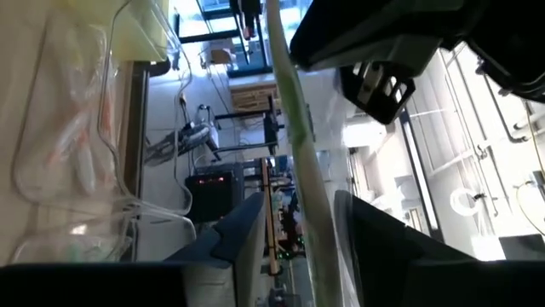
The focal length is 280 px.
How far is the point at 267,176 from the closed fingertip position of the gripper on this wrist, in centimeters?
309.8

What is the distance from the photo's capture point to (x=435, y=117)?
144.93 inches

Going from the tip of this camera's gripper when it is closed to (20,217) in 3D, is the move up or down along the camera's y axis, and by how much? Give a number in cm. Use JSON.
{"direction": "down", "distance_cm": 4.0}

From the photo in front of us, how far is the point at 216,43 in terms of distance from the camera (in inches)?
154.46

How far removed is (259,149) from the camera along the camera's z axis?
3.690m

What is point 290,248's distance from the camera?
308.6cm

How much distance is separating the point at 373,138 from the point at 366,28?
15.548 feet

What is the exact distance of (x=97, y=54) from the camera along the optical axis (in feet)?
1.058

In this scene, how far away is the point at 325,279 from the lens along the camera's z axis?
0.296ft

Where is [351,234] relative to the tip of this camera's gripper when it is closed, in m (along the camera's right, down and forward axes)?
(0.013, 0.007, -0.022)

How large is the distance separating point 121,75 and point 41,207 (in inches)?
9.68

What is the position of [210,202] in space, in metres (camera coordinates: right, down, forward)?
(-0.665, 0.488, 2.724)

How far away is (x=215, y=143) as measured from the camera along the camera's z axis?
3.453m

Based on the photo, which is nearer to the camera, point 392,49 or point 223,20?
point 392,49

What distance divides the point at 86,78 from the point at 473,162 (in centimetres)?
371.2

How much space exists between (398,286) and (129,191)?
423 millimetres

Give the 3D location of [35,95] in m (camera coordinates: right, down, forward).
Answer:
(-0.244, -0.057, 0.274)

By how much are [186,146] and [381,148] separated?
3.509 metres

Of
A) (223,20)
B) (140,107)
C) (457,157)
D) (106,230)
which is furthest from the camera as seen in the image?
(223,20)

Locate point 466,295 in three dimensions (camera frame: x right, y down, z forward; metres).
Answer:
(0.029, 0.022, 0.042)

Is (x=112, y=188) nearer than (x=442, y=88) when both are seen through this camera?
Yes

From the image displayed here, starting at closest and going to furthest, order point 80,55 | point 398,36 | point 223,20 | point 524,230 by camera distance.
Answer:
point 398,36 < point 80,55 < point 524,230 < point 223,20

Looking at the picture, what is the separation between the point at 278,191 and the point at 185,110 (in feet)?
4.556

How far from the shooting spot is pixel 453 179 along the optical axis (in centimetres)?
341.0

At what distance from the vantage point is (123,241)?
15.02 inches

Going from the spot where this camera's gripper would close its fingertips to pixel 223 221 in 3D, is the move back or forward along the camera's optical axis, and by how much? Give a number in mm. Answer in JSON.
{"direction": "back", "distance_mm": 32}

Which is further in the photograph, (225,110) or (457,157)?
(225,110)
